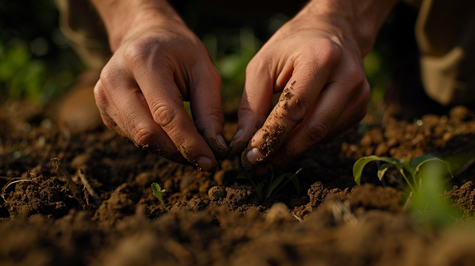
* **the sprout at pixel (401, 167) / the dried twig at pixel (68, 180) distance:** 225 millimeters
* **point (302, 100) camera distance:** 315 millimeters
* **estimated 3D distance, the green leaf at pixel (369, 159) to point (130, 171):** 197 millimeters
* **straight-line distance point (309, 117) to point (279, 66):** 43 millimeters
* **the dried twig at pixel (68, 180) camera depth:** 321 millimeters
* **the sprout at pixel (401, 167) camera depth:** 307 millimeters
* **point (279, 66) range from camera:** 339 millimeters
